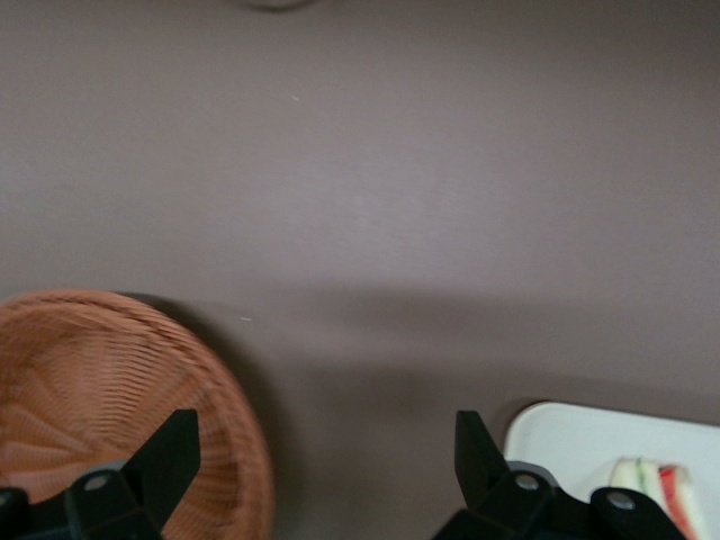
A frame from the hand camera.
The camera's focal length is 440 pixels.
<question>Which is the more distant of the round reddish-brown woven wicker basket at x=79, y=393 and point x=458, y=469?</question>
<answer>round reddish-brown woven wicker basket at x=79, y=393</answer>
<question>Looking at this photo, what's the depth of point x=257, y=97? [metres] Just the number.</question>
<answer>0.351</answer>
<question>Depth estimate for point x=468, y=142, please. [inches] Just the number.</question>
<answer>13.3</answer>
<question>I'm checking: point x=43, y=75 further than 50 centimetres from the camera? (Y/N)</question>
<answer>N.</answer>
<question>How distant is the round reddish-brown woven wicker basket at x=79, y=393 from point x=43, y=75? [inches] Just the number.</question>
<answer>10.6</answer>
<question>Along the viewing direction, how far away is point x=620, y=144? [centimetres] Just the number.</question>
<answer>32.6</answer>
